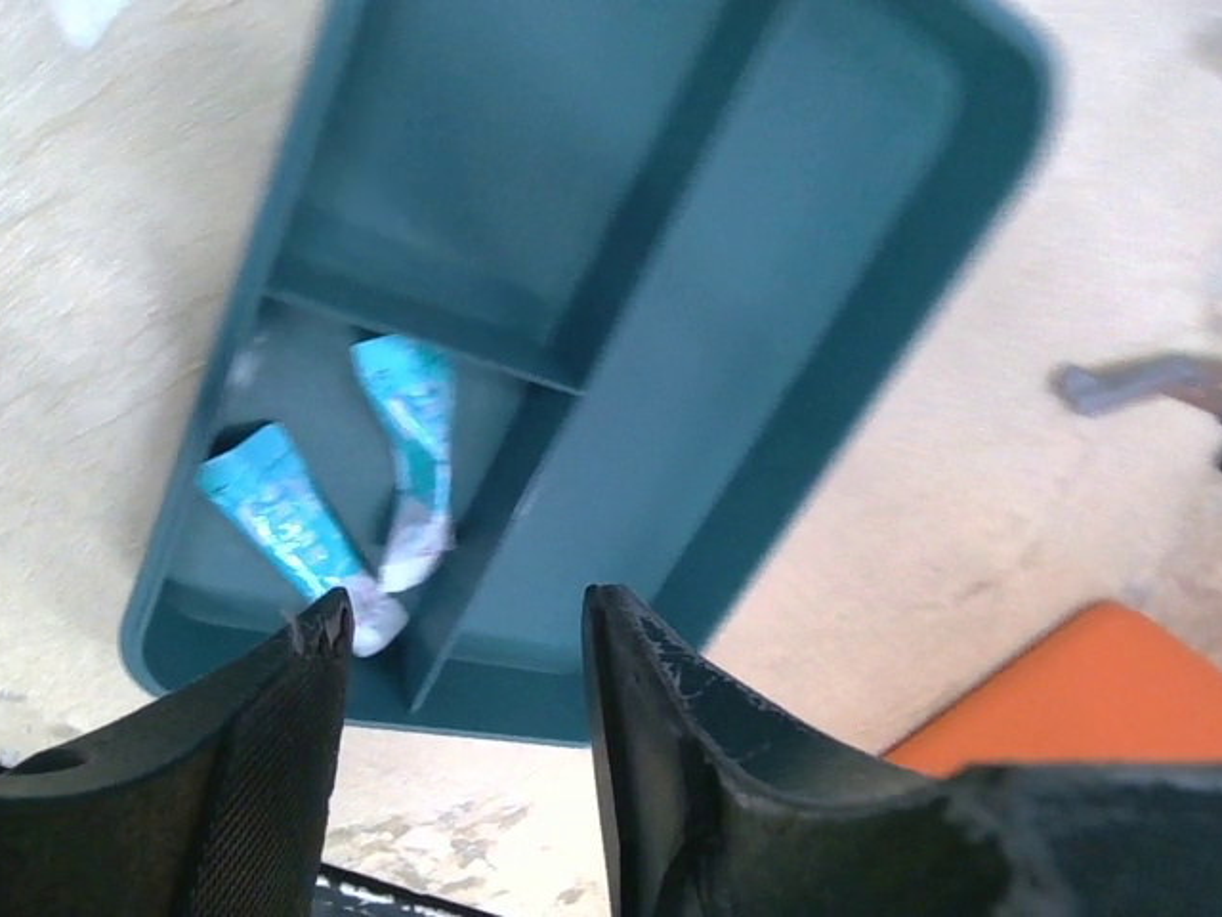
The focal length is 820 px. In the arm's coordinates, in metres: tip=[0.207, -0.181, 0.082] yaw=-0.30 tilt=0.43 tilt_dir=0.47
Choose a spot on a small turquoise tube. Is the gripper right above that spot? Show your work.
Small turquoise tube: at (258, 486)
Where the gripper would land: (415, 451)
Offset right in the picture ≈ -0.037 m
Offset up in the picture ≈ -0.007 m
Picture right, in the arm's axes = (cos(yaw), sin(yaw)) = (cos(-0.30), sin(-0.30)) = (0.955, -0.296)
Picture up, in the arm's axes = (-sin(yaw), cos(yaw)) = (0.296, 0.955)
Move = offset right × picture right + offset up × picture up = -0.037 × (0.955, -0.296) + (-0.007) × (0.296, 0.955) = (-0.037, 0.004) m
New position = tip + move = (0.207, -0.181) + (-0.037, 0.004) = (0.170, -0.177) m
Length of the move = √((-0.037)² + 0.004²) = 0.037 m
Lined up (within 0.02 m)? 0.037 ≥ 0.02, so no
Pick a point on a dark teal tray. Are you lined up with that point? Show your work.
Dark teal tray: at (657, 199)
Where the gripper would land: (415, 451)
Offset right in the picture ≈ 0.057 m
Offset up in the picture ≈ 0.055 m
Picture right, in the arm's axes = (cos(yaw), sin(yaw)) = (cos(-0.30), sin(-0.30)) = (0.955, -0.296)
Picture up, in the arm's axes = (-sin(yaw), cos(yaw)) = (0.296, 0.955)
Move = offset right × picture right + offset up × picture up = 0.057 × (0.955, -0.296) + 0.055 × (0.296, 0.955) = (0.071, 0.036) m
New position = tip + move = (0.207, -0.181) + (0.071, 0.036) = (0.278, -0.145) m
Length of the move = √(0.071² + 0.036²) = 0.080 m
Lined up (within 0.02 m)? 0.080 ≥ 0.02, so no
